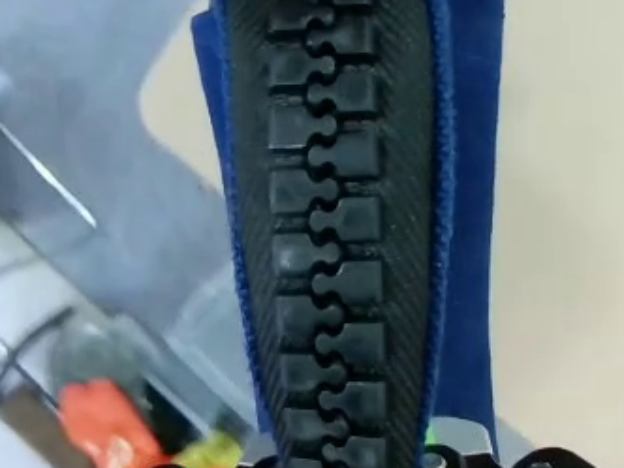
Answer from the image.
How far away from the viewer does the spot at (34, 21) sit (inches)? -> About 59.7 inches.
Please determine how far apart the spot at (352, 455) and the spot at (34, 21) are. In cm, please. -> About 167.8 centimetres.
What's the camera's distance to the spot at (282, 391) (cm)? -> About 8.5 centimetres.
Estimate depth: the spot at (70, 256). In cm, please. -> About 168.1 centimetres.
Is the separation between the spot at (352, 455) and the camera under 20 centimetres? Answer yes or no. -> Yes.
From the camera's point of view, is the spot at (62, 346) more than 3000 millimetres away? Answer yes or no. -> No.
